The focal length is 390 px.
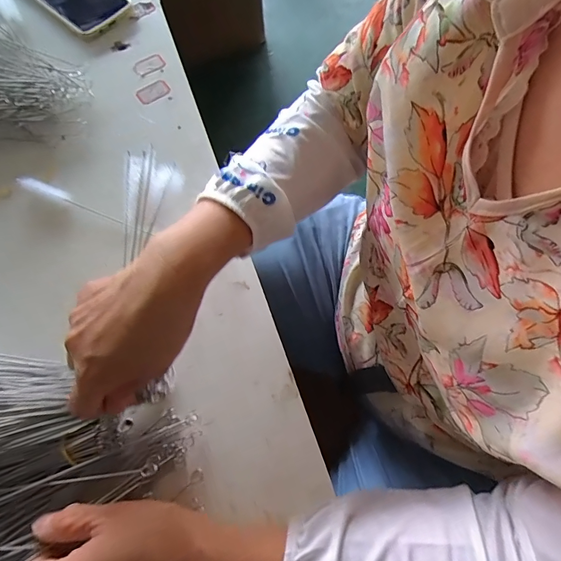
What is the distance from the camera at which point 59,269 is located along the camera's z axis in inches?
14.98

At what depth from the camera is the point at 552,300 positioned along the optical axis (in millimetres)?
171

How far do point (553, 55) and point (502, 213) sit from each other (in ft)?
0.232

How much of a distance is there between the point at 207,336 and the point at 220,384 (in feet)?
0.145

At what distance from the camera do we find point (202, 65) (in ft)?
3.957

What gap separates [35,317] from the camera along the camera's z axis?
0.361 metres

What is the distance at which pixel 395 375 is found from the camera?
0.321m

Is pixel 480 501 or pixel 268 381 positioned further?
pixel 268 381

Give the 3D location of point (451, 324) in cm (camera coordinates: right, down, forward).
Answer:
(9.6, 2.5, 21.4)

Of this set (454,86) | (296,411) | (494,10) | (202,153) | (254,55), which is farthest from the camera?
(254,55)

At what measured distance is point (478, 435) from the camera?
0.227m

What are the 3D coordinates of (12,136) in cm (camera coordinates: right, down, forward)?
(-28.1, -15.3, 42.1)

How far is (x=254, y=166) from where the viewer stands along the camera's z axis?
0.283 m

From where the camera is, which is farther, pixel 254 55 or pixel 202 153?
pixel 254 55

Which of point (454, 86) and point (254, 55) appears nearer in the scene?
point (454, 86)

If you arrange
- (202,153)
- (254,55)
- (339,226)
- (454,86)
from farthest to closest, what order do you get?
(254,55)
(339,226)
(202,153)
(454,86)

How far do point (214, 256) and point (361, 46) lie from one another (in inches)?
7.23

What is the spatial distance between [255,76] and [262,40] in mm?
119

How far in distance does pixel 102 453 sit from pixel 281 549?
14.6 centimetres

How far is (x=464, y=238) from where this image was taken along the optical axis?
0.211 metres

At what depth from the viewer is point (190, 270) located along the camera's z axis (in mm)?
252

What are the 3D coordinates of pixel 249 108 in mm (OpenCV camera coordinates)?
(-121, -668, 1494)

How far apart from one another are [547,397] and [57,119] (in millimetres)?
494
